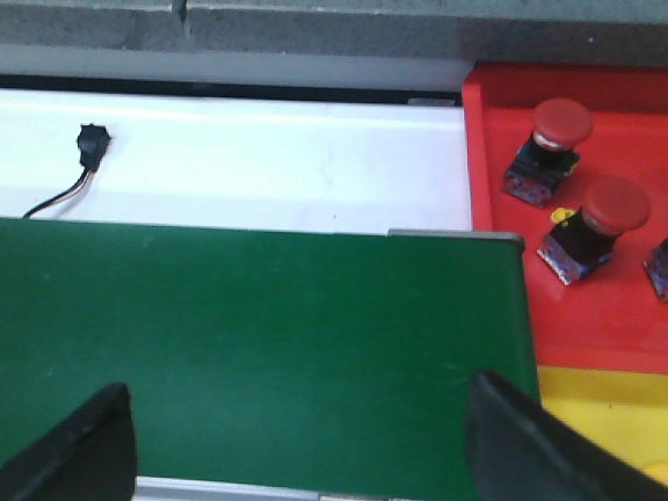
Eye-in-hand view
Prompt: Fingertips to the red button at x=561, y=121: how far?
A) 331.9 centimeters
B) 153.1 centimeters
C) 70.6 centimeters
D) 32.6 centimeters
Response: D

Prompt: How much more must the gripper move forward for its fingers to be level with the red tray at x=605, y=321?
A) 12.5 centimeters
B) 24.5 centimeters
C) 6.4 centimeters
D) 48.2 centimeters
Response: B

Prompt: Looking down from my wrist, is the red tray off to my left?
A) No
B) Yes
Response: A

